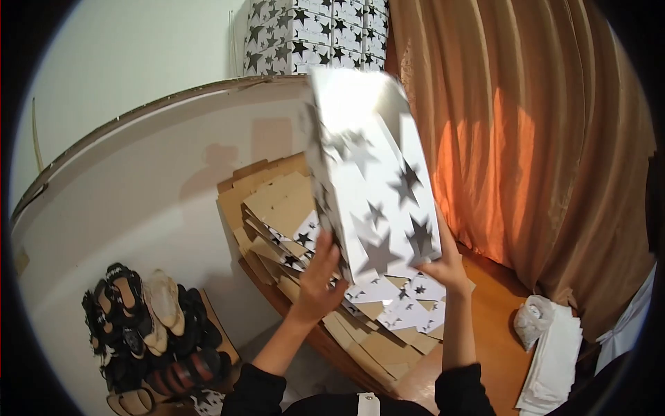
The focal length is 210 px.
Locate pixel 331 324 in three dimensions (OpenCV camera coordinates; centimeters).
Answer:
(-1.9, 37.6, 60.4)

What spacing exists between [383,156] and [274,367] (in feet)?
1.267

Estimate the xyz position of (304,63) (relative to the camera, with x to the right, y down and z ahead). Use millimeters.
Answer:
(-89, -378, 472)

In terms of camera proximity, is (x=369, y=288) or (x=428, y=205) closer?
(x=428, y=205)

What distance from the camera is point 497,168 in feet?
2.031

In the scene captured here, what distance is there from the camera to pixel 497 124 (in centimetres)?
54.5

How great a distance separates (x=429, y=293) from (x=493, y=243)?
39.0 centimetres

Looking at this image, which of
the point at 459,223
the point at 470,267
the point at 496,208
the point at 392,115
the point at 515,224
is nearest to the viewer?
the point at 392,115

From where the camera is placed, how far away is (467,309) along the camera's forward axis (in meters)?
0.264

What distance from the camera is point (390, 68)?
2.314ft

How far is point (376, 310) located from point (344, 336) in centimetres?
13.7

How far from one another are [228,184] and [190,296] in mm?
498

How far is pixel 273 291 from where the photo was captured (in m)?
0.753

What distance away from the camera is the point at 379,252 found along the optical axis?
24.1cm

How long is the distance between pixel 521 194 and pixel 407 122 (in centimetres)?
61.8

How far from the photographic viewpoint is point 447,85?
632 mm

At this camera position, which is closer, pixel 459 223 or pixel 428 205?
pixel 428 205

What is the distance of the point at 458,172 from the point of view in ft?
2.495

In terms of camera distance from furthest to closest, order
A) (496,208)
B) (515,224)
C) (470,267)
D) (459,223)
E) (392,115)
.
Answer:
(459,223) > (470,267) > (496,208) > (515,224) > (392,115)

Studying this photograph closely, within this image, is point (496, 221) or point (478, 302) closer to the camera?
point (478, 302)

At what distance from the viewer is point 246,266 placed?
2.569 feet

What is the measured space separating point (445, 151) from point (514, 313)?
2.405 ft

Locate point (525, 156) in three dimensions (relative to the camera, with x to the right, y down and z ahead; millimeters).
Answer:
(629, -165, 494)
